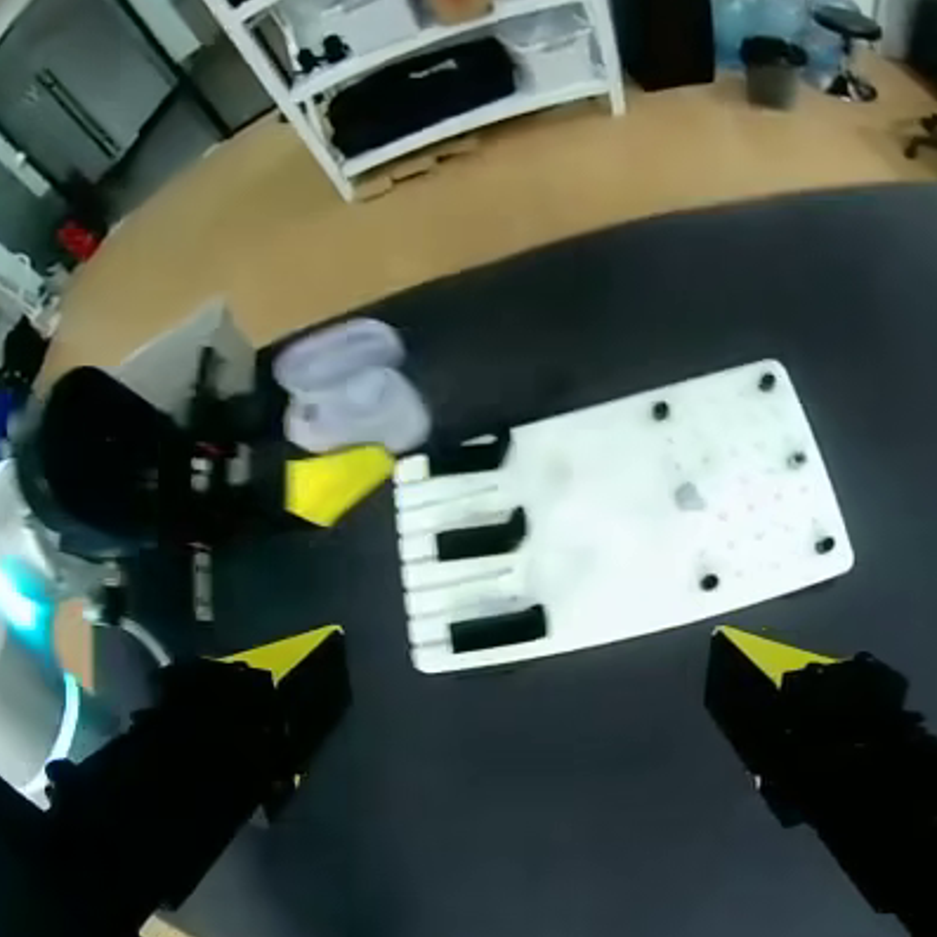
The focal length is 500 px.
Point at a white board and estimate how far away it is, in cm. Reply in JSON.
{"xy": [645, 503], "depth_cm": 31.9}
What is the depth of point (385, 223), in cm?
162.5
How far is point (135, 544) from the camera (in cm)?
16.0
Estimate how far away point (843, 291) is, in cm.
34.5
